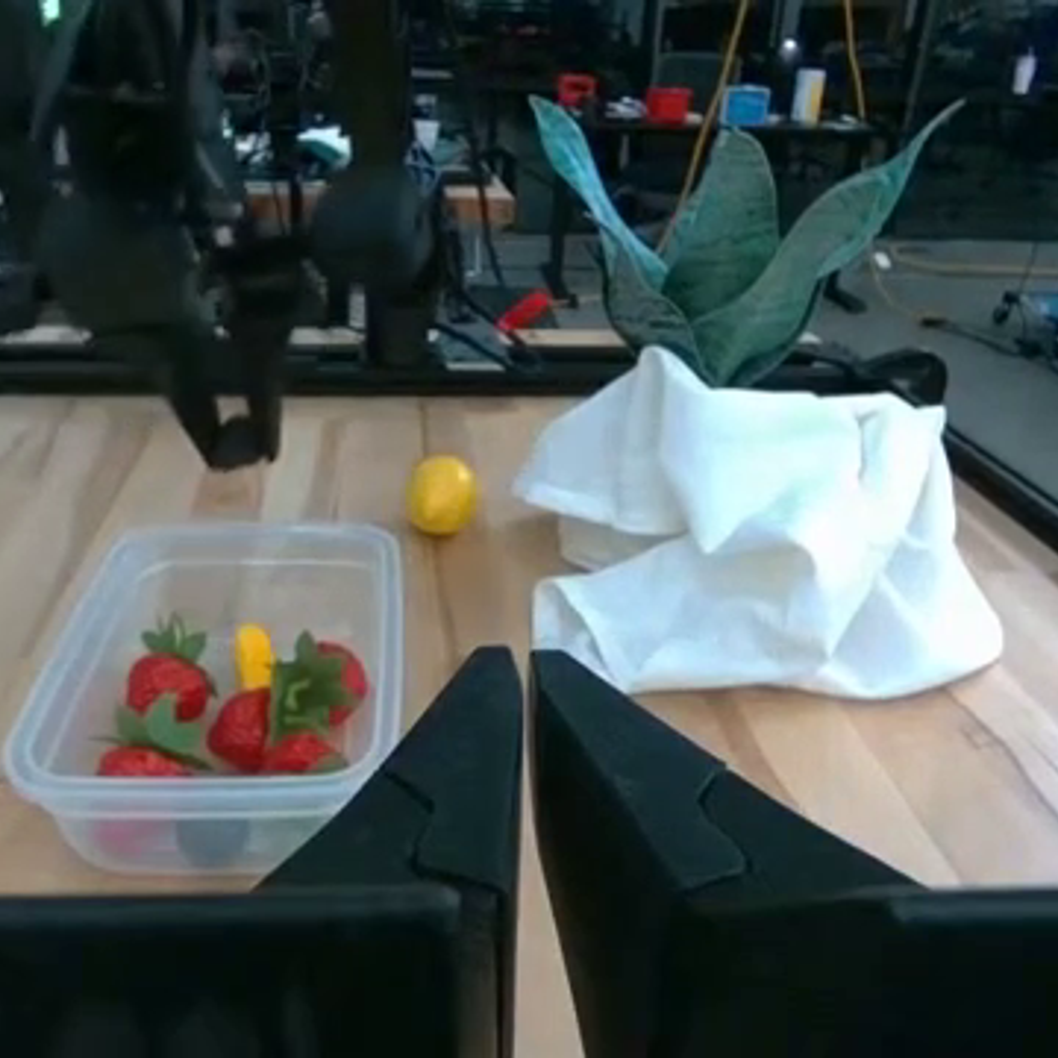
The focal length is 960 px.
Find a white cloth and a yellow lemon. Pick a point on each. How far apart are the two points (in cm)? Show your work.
White cloth: at (756, 504), depth ≈ 41.1 cm
Yellow lemon: at (442, 495), depth ≈ 51.0 cm
Gap across the image ≈ 13.6 cm
Depth gap = 51.0 - 41.1 = 9.9 cm
Total distance = √(gap across the image² + depth gap²) = √(13.6² + 9.9²) = 16.8 cm
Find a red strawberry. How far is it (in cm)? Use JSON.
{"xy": [239, 730], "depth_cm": 32.6}
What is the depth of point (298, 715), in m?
0.34
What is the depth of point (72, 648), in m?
0.34
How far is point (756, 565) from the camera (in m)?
0.39
